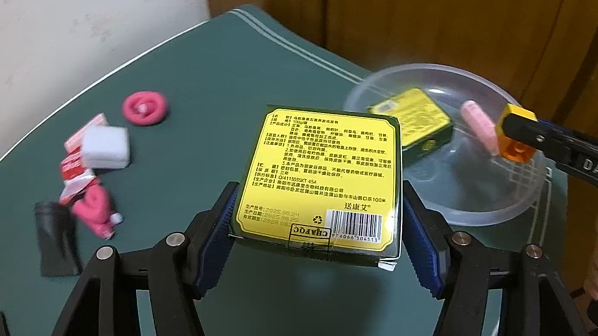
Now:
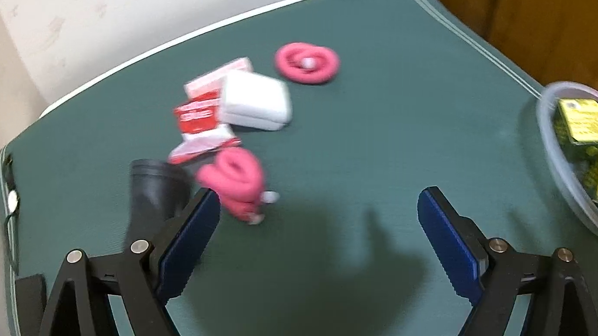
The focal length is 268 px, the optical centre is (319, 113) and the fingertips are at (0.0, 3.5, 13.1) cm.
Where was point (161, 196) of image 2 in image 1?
[52, 228]
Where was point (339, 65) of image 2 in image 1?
[166, 105]
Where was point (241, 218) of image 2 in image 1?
[100, 236]
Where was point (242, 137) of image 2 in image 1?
[101, 176]
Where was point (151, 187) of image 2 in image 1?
[45, 221]
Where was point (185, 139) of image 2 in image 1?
[66, 184]
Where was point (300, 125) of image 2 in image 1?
[143, 160]
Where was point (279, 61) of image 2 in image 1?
[125, 110]
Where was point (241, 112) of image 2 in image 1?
[95, 158]
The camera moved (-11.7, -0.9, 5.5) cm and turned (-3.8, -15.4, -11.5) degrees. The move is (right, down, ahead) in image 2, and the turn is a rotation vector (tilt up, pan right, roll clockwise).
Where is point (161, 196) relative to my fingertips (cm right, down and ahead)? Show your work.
In image 1: (52, 228)
Lens distortion: too large to triangulate
Depth ≈ 15.7 cm
Right of the camera ≈ -11.0 cm
Down from the camera ≈ 5.8 cm
From the fingertips = (right, down, depth) − fingertips = (-11.0, 5.8, 15.7) − (0.0, 3.5, 13.1) = (-11.0, 2.3, 2.6) cm
Between the fingers? no
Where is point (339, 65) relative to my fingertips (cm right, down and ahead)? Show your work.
In image 1: (166, 105)
Lens distortion: too large to triangulate
Depth ≈ 29.9 cm
Right of the camera = (x − centre x) × depth / focal length = (339 − 319) × 29.9 / 268 = 2.2 cm
Down from the camera = (y − centre y) × depth / focal length = (65 − 113) × 29.9 / 268 = -5.4 cm
From the fingertips = (right, down, depth) − fingertips = (2.2, -5.4, 29.9) − (0.0, 3.5, 13.1) = (2.2, -8.9, 16.8) cm
Between the fingers? no
